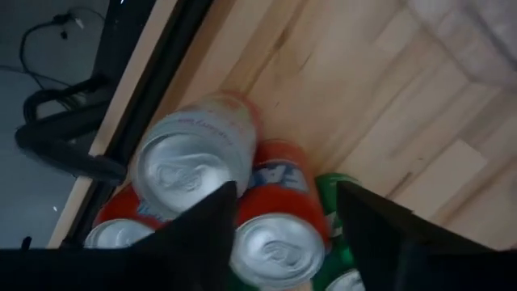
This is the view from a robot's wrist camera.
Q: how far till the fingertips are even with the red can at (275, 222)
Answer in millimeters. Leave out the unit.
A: 24
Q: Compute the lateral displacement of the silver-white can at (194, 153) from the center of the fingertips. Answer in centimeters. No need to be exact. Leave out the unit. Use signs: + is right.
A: -4
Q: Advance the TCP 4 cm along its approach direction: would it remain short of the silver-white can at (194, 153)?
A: no
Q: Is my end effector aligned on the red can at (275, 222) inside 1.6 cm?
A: no
